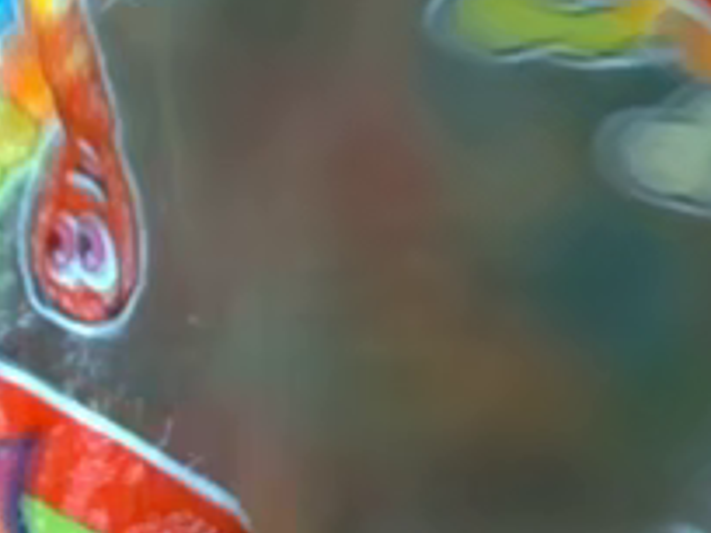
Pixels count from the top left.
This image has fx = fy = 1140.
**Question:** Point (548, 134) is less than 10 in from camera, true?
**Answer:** yes

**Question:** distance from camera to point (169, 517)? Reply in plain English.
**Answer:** In this image, the depth of point (169, 517) is roughly 12.0 cm.

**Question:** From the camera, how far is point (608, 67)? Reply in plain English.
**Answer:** The range from the camera to point (608, 67) is 15.1 cm.

